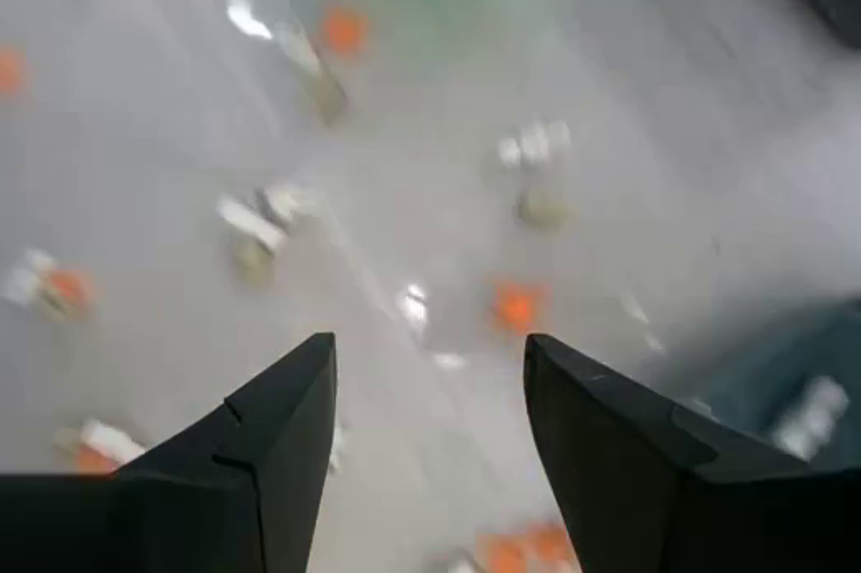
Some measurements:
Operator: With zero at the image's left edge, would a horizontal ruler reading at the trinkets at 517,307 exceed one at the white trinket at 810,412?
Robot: no
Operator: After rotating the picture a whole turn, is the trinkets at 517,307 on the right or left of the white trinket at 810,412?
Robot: left
